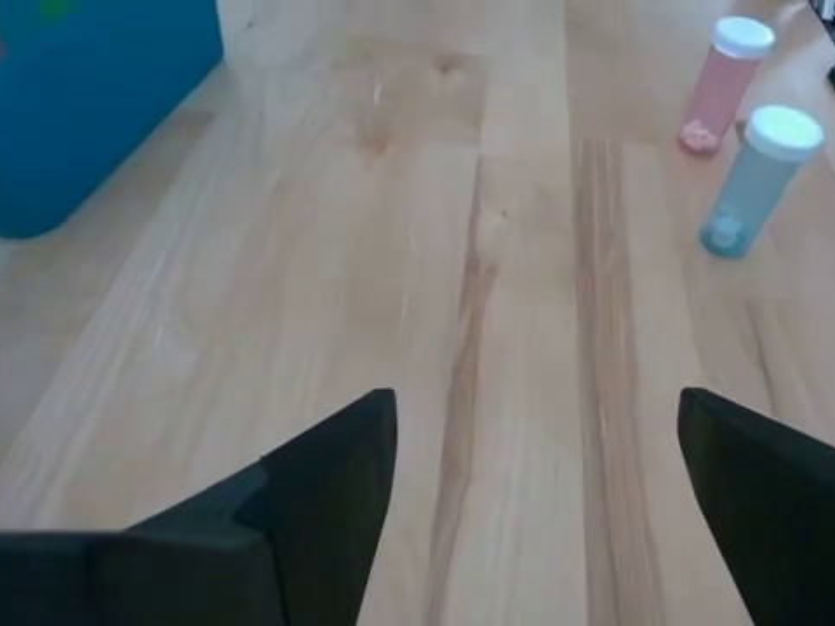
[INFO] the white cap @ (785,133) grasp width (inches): 1.0
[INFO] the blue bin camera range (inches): 8.4
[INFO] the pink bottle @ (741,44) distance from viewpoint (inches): 9.8
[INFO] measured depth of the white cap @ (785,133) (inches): 8.1
